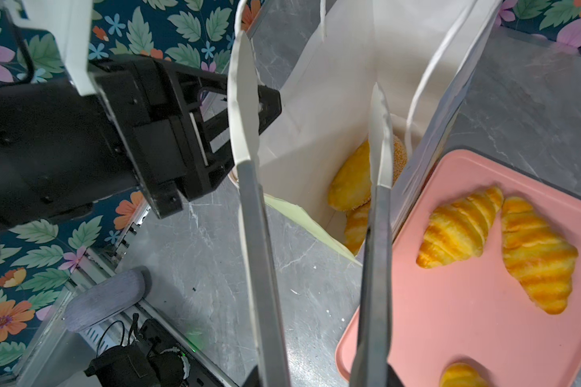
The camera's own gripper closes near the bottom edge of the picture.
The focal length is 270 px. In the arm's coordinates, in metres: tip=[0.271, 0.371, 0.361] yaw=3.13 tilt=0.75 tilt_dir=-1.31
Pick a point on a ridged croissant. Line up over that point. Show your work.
Ridged croissant: pixel (461, 221)
Where the gripper would land: (317, 377)
Offset right in the image ≈ 0.127 m
Offset up in the image ≈ 0.120 m
Image right, in the arm's axes = (cos(yaw), sin(yaw)) = (cos(3.13), sin(3.13)) = (-1.000, 0.012)
Image up, in the arm's axes = (-sin(yaw), cos(yaw)) = (-0.012, -1.000)
Move = offset right × image right + offset up × image up = 0.127 × (-1.000, 0.012) + 0.120 × (-0.012, -1.000) = (-0.128, -0.118) m
Target = tip + move = (0.271, 0.371) + (-0.128, -0.118) = (0.143, 0.253) m
Length of the move = √((-0.128)² + (-0.118)²) = 0.174 m
Lined up before the move (within 0.02 m)? 0.174 ≥ 0.02, so no
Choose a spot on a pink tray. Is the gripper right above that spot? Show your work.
Pink tray: pixel (467, 316)
Where the gripper would land: (317, 377)
Offset right in the image ≈ 0.131 m
Offset up in the image ≈ 0.001 m
Image right, in the arm's axes = (cos(yaw), sin(yaw)) = (cos(3.13), sin(3.13)) = (-1.000, 0.012)
Image up, in the arm's axes = (-sin(yaw), cos(yaw)) = (-0.012, -1.000)
Move = offset right × image right + offset up × image up = 0.131 × (-1.000, 0.012) + 0.001 × (-0.012, -1.000) = (-0.131, 0.001) m
Target = tip + move = (0.271, 0.371) + (-0.131, 0.001) = (0.140, 0.372) m
Length of the move = √((-0.131)² + 0.001²) = 0.131 m
Lined up (within 0.02 m)? 0.131 ≥ 0.02, so no
